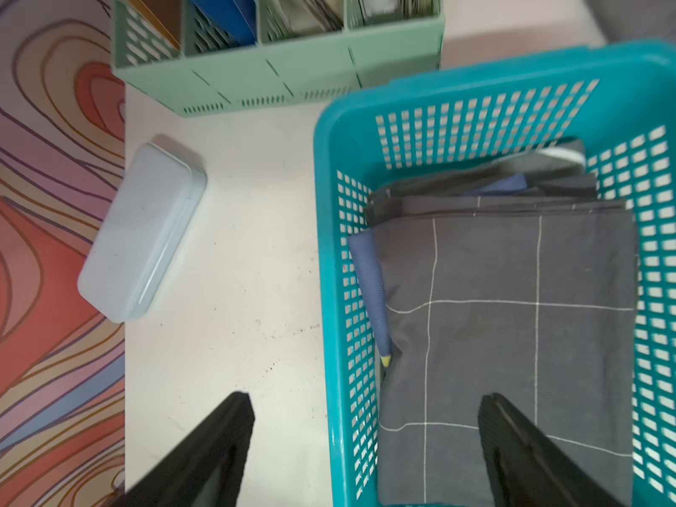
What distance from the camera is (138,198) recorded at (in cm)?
36.6

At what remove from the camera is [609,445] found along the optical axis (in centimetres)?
19.2

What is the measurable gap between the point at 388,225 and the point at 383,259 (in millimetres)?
25

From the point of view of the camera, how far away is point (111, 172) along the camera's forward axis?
17.56 inches

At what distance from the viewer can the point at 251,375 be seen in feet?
1.159

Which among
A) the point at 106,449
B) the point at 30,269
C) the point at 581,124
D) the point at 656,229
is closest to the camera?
the point at 656,229

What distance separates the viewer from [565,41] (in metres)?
0.268

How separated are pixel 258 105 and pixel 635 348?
43.3cm

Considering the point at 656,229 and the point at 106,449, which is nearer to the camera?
the point at 656,229

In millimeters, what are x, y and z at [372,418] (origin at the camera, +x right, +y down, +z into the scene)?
(32, 142, 260)

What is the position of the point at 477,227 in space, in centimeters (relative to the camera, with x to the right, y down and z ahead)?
(11.1, -1.9, 21.4)

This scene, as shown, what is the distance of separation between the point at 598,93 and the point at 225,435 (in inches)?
11.81

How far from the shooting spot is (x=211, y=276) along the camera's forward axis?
37.2 centimetres

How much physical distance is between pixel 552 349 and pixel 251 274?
0.313 m

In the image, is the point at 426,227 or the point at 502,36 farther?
the point at 502,36

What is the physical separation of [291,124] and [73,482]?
50.1cm

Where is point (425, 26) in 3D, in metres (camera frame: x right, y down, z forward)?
(0.072, -0.174, 0.224)

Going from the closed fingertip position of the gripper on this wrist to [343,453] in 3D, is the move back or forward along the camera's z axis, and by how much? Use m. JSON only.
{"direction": "forward", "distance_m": 0.119}

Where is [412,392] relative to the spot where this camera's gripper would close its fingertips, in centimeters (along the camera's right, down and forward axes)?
(5.3, 5.8, 13.4)

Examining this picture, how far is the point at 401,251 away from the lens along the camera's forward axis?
212mm

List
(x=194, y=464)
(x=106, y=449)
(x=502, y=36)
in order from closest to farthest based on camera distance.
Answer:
1. (x=194, y=464)
2. (x=502, y=36)
3. (x=106, y=449)

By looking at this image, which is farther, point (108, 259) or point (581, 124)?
point (108, 259)

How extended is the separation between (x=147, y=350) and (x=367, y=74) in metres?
0.413

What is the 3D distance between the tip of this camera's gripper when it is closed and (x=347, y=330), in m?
0.136

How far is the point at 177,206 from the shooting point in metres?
0.355

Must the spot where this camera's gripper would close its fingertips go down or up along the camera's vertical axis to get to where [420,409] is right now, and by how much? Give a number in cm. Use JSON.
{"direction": "down", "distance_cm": 7.1}

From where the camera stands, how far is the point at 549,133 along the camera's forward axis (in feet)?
0.785
